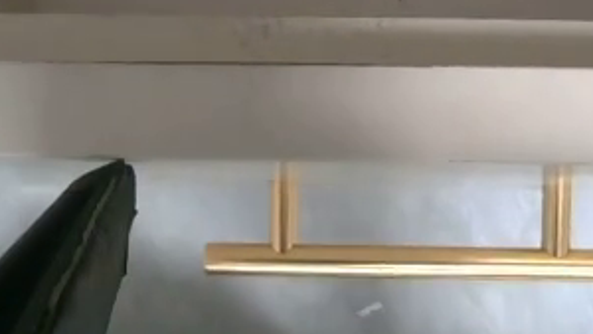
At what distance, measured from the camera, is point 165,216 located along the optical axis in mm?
686

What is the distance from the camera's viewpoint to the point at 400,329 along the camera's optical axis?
676mm

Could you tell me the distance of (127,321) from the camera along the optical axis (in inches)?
27.30

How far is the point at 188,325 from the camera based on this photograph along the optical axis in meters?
0.688

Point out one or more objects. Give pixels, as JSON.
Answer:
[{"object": "gold bar handle", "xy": [420, 259]}]

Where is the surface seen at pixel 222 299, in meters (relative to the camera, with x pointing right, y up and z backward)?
(-0.079, -0.141, -0.687)

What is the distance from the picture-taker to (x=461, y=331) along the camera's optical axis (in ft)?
2.205

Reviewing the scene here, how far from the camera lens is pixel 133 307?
692 mm

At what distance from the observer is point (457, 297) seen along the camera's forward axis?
0.674 metres

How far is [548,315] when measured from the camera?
66.6cm
